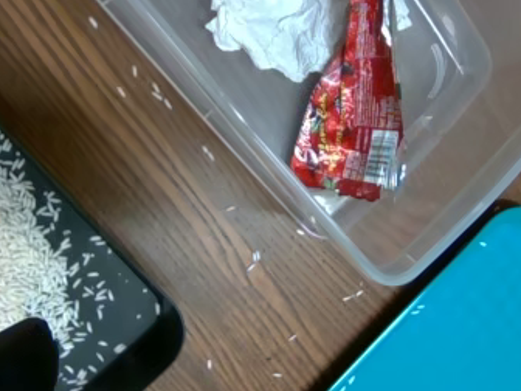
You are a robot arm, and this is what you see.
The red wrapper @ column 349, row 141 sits 23 cm from the gripper's fingertips.
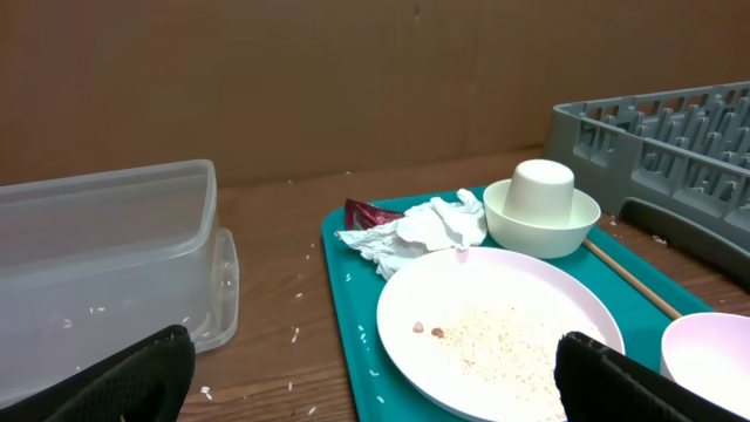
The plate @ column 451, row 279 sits 28 cm from the gripper's fingertips.
